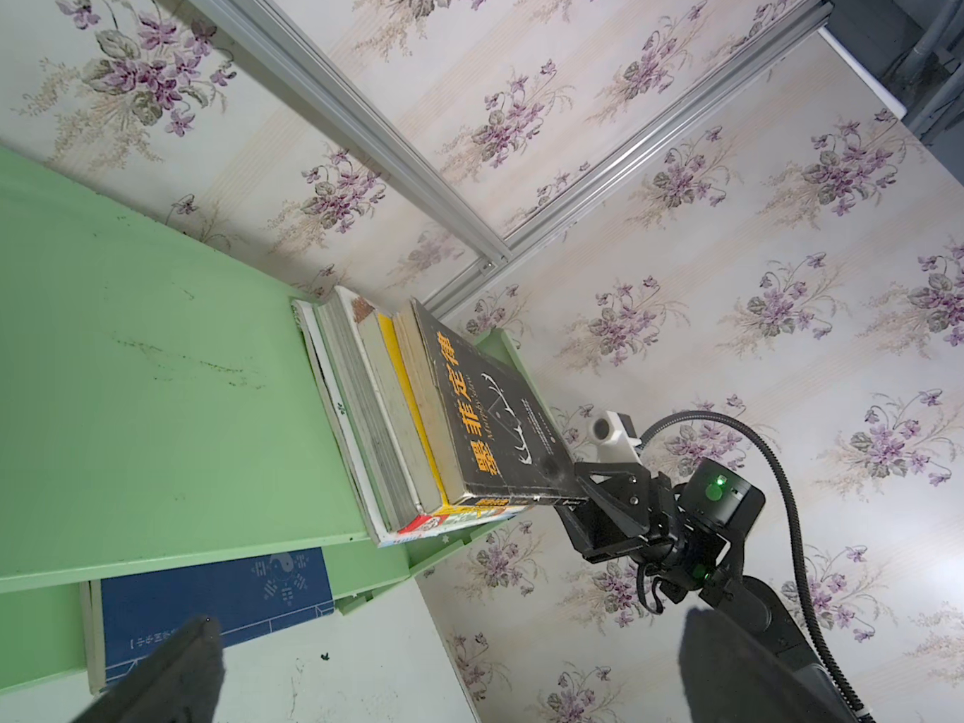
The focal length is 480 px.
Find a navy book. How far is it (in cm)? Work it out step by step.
Position in the image: (261, 594)
Edges: (85, 638), (328, 580)
Size in the image = sqrt((328 - 85)^2 + (638 - 580)^2) = 250 px
Physical size: about 17.8 cm
Depth = focal length * physical size / size in the image = 480 * 17.8 / 250 = 34.2 cm
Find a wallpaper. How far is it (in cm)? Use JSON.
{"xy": [792, 283], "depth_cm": 69.3}
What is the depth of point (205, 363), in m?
0.263
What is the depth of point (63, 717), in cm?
34.9
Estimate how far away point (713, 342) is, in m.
0.727
